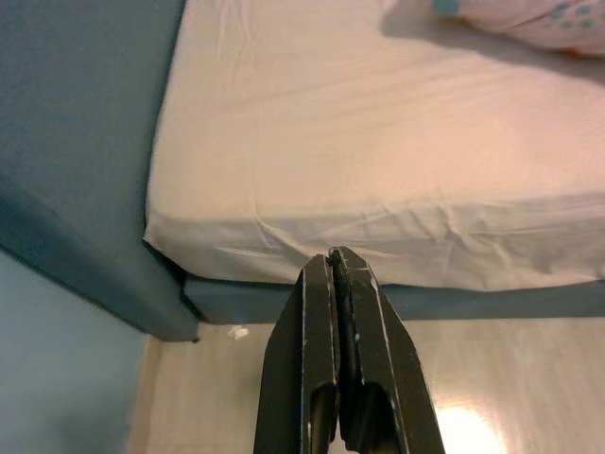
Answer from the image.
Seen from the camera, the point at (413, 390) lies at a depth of 6.7 centimetres.
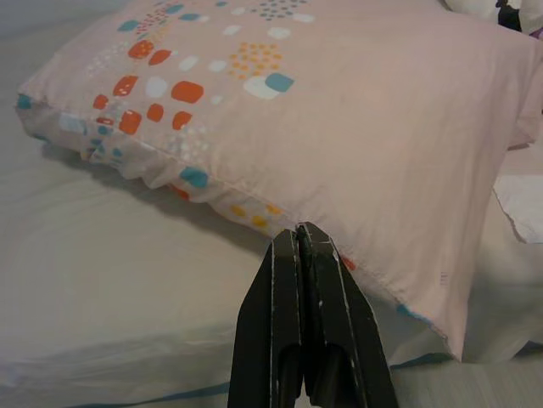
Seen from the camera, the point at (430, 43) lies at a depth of 35.6 centimetres.
